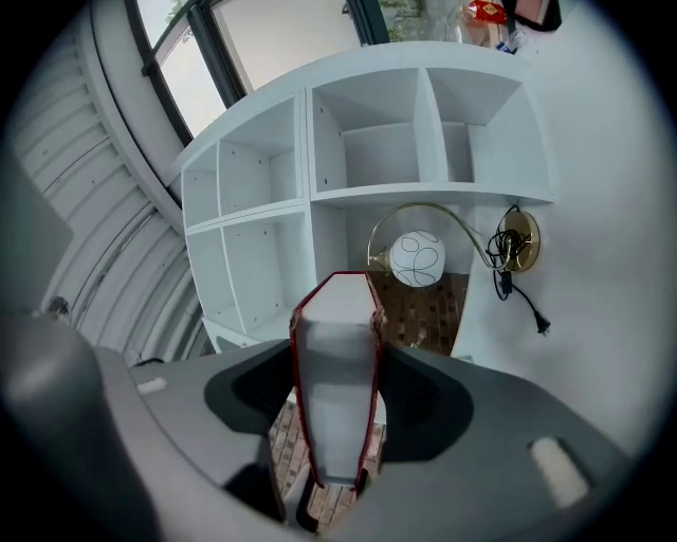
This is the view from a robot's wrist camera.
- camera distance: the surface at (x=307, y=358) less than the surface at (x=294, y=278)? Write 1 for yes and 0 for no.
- 1
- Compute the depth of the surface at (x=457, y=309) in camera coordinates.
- ~82 cm
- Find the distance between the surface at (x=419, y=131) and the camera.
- ~32 cm
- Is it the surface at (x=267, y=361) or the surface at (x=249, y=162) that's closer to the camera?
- The surface at (x=267, y=361)
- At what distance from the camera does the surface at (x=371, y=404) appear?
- ~8 cm
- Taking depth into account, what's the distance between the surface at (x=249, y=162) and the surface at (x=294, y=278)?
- ~50 cm
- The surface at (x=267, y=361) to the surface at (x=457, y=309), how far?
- ~109 cm
